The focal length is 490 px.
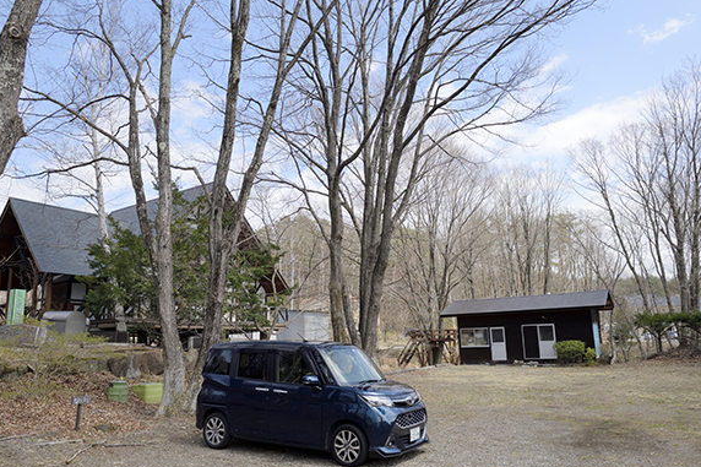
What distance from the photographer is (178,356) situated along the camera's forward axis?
32.7ft

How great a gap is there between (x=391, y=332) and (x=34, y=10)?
195 ft

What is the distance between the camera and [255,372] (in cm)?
735

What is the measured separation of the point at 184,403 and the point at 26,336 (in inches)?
206

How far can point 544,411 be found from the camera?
10.0 meters

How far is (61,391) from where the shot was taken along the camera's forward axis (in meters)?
10.4

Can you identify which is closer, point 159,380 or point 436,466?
point 436,466

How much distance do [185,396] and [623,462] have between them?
7813 millimetres

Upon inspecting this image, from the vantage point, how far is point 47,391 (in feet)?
32.7

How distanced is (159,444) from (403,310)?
4139 centimetres

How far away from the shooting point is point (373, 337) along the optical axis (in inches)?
509

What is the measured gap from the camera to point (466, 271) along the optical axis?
106ft

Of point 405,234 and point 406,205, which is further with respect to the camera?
point 405,234

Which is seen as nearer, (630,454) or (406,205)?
(630,454)

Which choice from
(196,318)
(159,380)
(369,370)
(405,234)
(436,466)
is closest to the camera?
(436,466)

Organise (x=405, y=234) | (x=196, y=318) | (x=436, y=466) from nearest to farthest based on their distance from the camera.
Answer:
(x=436, y=466), (x=196, y=318), (x=405, y=234)

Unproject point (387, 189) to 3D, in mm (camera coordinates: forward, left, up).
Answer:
(12203, -934, 1102)

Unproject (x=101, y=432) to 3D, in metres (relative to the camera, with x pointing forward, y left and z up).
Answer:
(8.18, 4.23, -3.37)

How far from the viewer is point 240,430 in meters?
7.09

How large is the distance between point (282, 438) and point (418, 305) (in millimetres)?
24864

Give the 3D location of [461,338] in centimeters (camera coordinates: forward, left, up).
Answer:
(2643, -601, -572)

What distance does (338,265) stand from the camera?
13.4 meters

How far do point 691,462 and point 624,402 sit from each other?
5367 millimetres
